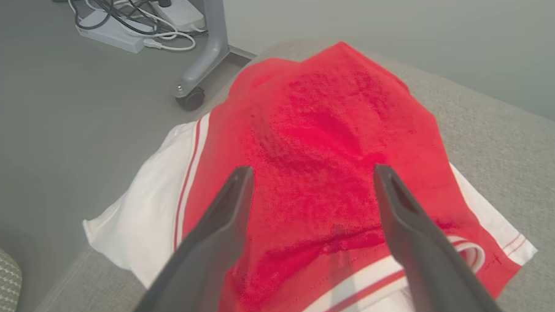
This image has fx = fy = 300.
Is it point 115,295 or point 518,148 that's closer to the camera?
point 115,295
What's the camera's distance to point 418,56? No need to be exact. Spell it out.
five hundred fifty-nine millimetres
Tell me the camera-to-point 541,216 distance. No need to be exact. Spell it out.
two hundred twenty-one millimetres
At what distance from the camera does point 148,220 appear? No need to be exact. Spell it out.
two hundred eighteen millimetres
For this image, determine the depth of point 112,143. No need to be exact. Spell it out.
seven hundred five millimetres
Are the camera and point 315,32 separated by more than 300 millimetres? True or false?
true
